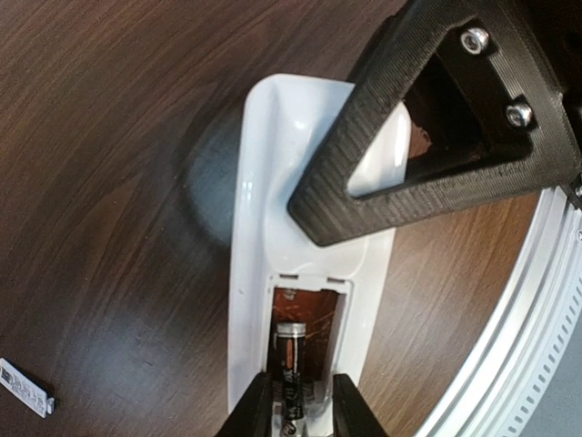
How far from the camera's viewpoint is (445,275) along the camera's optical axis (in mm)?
202

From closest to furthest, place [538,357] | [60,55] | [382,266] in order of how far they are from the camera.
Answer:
1. [382,266]
2. [60,55]
3. [538,357]

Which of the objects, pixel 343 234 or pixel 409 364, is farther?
pixel 409 364

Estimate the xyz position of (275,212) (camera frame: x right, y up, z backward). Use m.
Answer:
(-0.006, 0.004, -0.080)

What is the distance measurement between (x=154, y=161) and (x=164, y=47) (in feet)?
0.30

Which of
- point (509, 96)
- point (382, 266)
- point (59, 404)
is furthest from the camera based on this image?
point (59, 404)

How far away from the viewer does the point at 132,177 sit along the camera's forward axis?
0.18m

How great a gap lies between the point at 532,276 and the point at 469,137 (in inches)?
8.61

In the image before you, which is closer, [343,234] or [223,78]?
[343,234]

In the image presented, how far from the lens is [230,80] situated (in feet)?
0.63

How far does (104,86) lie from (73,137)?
0.04 m

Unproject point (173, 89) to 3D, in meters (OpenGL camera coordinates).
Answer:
(-0.087, 0.095, -0.186)

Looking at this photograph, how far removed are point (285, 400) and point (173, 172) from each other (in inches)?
5.88

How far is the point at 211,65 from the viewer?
19.2cm

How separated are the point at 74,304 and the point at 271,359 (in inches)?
6.21

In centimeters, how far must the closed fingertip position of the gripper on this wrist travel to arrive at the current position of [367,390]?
11.9

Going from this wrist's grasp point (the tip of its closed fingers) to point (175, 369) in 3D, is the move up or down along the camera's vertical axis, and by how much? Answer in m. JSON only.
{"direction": "down", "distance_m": 0.037}

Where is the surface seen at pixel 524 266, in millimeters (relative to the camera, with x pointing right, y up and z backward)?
(196, -34, -216)

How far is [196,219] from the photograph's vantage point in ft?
0.59

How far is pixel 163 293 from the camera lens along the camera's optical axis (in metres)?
0.17

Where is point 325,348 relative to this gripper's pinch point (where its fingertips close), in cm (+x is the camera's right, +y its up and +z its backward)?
(0.8, 1.4, -0.2)

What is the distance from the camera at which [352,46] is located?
209mm

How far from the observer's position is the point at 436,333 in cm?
19.7

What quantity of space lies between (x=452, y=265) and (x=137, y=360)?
8.92 inches

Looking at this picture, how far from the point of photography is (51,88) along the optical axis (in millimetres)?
171

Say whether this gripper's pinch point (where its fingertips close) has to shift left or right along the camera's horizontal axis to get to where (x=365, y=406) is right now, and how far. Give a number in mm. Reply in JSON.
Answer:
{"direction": "right", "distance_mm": 16}

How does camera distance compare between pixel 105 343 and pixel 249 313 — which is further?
pixel 105 343
